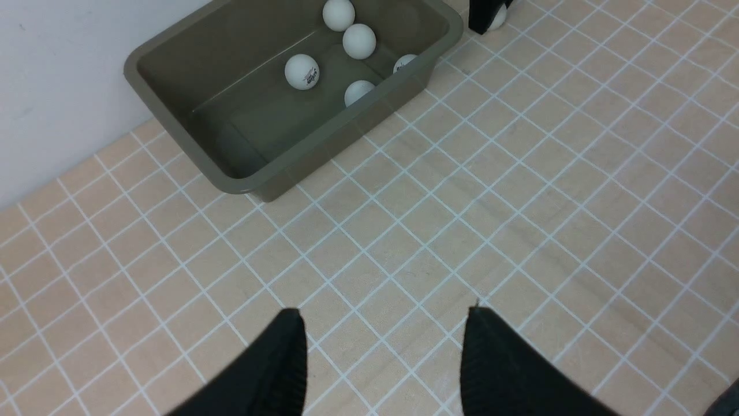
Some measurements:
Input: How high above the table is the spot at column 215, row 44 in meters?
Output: 0.058
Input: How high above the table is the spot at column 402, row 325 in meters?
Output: 0.000
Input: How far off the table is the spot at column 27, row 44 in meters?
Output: 0.149
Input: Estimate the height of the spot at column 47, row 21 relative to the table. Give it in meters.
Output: 0.158
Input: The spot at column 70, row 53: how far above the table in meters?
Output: 0.118
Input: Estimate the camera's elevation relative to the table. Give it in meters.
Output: 0.481
